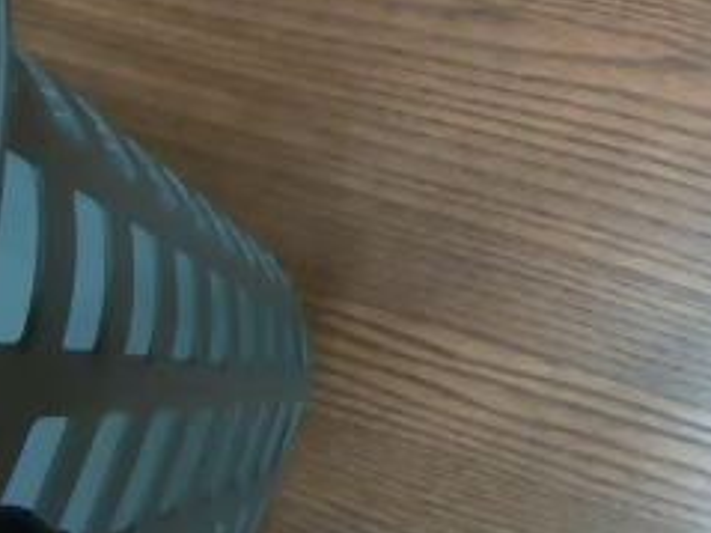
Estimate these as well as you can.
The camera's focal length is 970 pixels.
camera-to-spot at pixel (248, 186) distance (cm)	38.3
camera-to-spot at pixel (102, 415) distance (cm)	17.0
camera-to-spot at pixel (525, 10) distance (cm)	36.4
